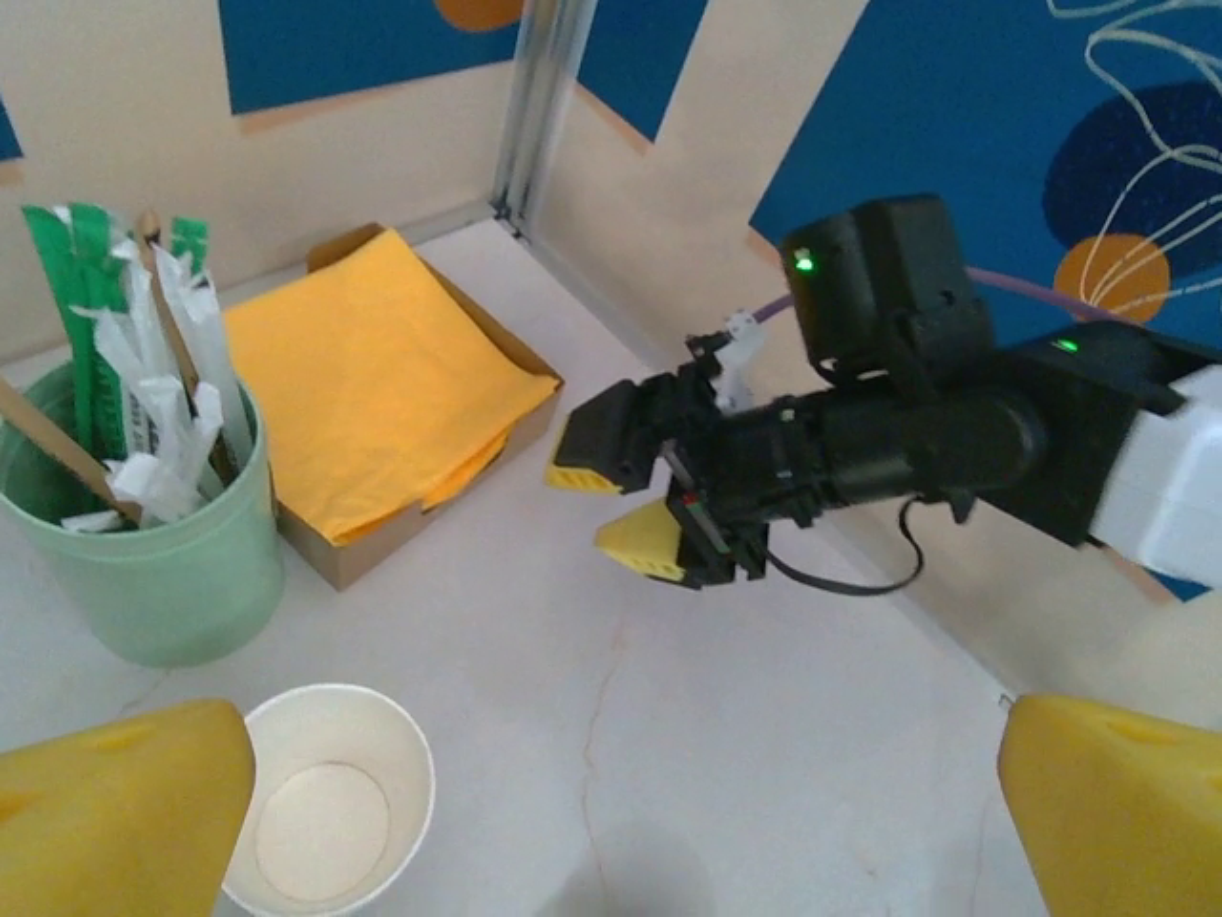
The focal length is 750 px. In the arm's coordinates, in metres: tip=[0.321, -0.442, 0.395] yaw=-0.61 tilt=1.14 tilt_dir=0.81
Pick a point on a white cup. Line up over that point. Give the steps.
White cup: at (331, 812)
Where the gripper would land: below the image
Gap right in the image ≈ -0.048 m
Gap up in the image ≈ 0.059 m
Image right, in the arm's axes = (cos(yaw), sin(yaw)) = (cos(-0.61), sin(-0.61)) = (0.820, -0.573)
Image up, in the arm's axes = (-sin(yaw), cos(yaw)) = (0.573, 0.820)
Move = gap right * image right + gap up * image up = -0.048 * (0.820, -0.573) + 0.059 * (0.573, 0.820) = (-0.006, 0.076) m
Goal = tip + move = (0.321, -0.442) + (-0.006, 0.076) = (0.315, -0.366) m
Distance to move = sqrt((-0.006)^2 + 0.076^2) = 0.076 m
Lined up to begin with (within 0.02 m)? 0.076 >= 0.02, so no
